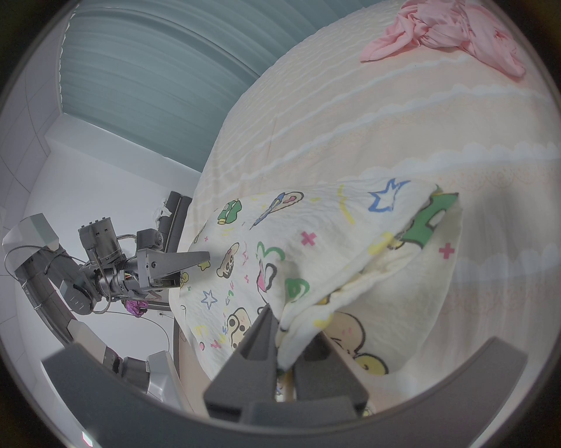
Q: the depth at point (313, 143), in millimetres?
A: 182
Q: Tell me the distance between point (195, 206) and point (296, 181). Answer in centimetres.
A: 57.3
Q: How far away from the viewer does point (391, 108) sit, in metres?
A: 0.110
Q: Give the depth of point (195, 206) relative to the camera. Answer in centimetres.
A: 60.4
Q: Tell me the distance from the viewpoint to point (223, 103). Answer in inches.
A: 44.5
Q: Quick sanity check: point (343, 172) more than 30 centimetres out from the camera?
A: no
